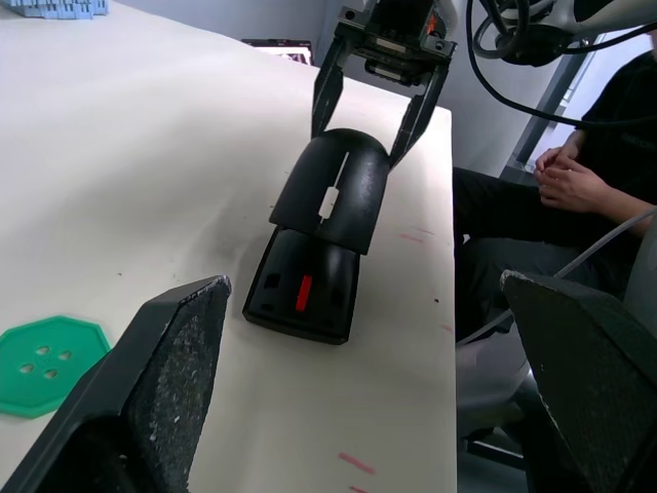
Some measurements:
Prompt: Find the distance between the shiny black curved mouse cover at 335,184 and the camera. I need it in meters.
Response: about 0.225 meters

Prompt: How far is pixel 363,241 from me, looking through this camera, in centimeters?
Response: about 21.6 centimeters

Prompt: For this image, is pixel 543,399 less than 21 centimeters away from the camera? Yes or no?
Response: yes

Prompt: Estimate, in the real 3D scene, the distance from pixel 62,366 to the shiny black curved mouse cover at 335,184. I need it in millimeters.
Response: about 153 millimeters

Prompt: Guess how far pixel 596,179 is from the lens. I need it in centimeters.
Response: about 83.7 centimeters

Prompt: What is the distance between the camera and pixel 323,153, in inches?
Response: about 9.4 inches

